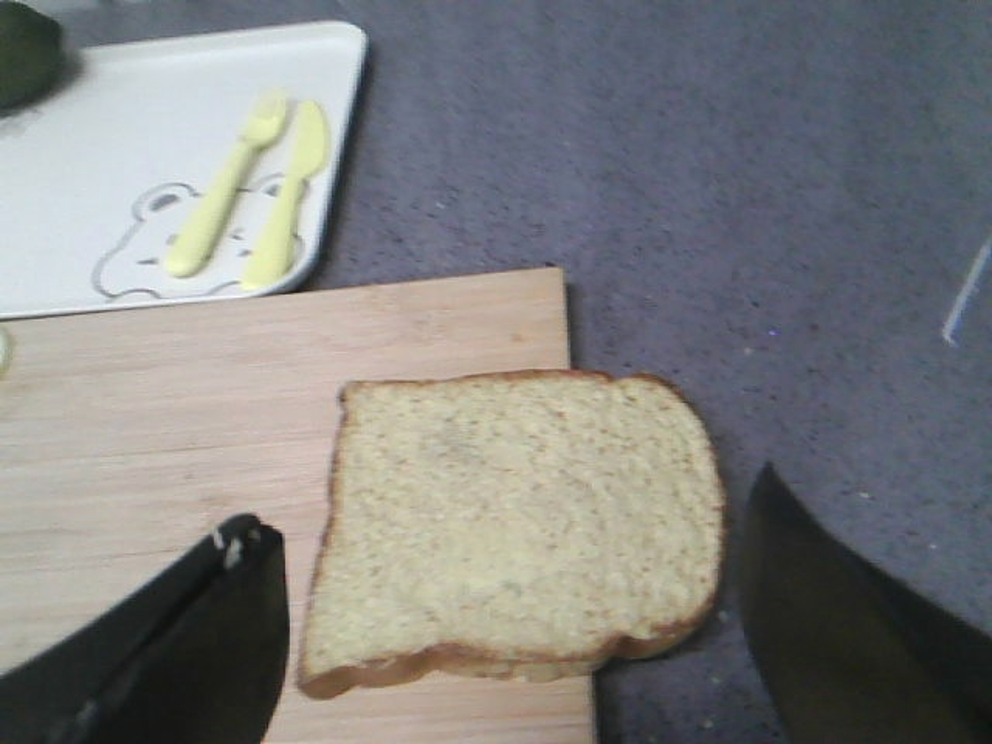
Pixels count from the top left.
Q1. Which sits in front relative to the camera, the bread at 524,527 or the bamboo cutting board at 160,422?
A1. I'd say the bread.

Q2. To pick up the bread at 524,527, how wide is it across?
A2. Something like 14.0 centimetres.

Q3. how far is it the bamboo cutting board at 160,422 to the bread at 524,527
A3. That's roughly 17.2 centimetres.

